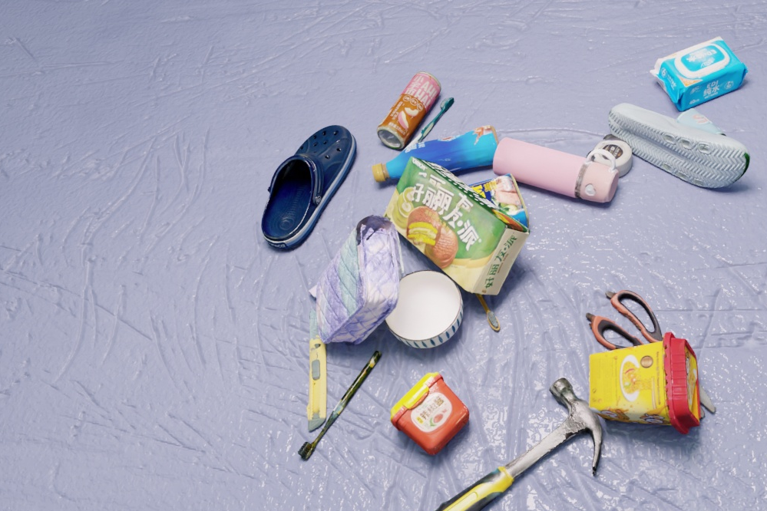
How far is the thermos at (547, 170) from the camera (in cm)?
113.1
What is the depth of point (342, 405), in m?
1.008
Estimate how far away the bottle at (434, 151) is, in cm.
119.4
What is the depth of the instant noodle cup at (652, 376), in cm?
90.3
